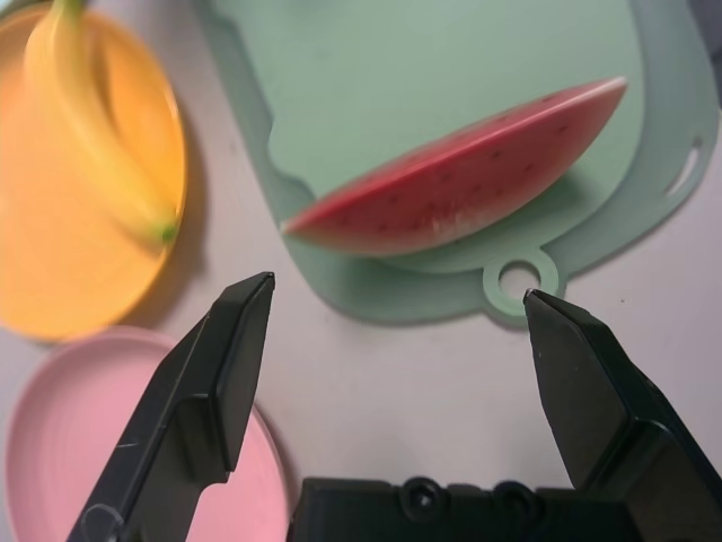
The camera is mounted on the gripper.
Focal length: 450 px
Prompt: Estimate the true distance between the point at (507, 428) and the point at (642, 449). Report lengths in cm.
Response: 13.3

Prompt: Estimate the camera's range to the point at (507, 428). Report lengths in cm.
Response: 20.2

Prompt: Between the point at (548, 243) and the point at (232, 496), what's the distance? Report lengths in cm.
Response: 20.8

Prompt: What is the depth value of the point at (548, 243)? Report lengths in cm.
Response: 19.3

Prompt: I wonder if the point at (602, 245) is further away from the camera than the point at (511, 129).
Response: Yes.

